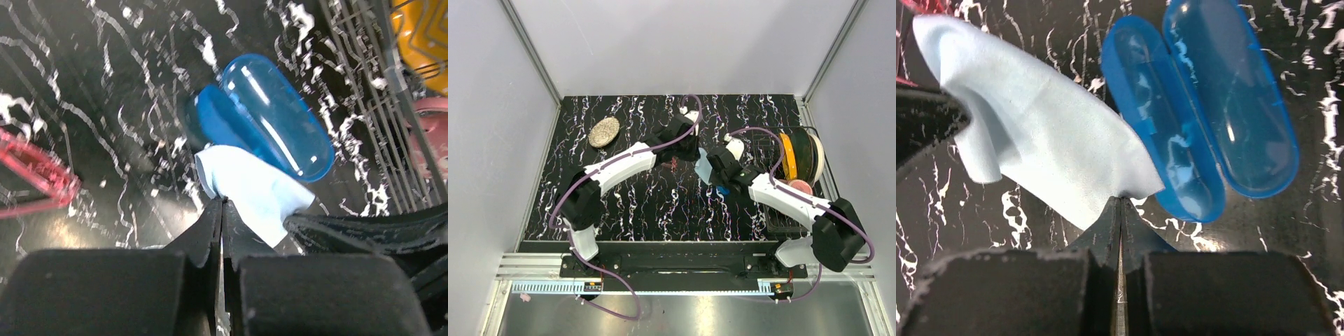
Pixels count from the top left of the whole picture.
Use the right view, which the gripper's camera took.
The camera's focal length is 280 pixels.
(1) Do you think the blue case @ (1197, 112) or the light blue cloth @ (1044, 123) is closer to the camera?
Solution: The light blue cloth is the nearer one.
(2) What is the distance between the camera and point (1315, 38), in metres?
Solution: Around 0.201 metres.
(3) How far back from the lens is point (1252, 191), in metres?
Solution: Roughly 0.220 metres.
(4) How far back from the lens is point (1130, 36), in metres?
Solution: It's about 0.211 metres away.
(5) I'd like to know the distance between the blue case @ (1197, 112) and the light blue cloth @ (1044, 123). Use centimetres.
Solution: About 13.5 centimetres apart.
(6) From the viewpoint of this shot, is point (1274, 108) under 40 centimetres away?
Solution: yes
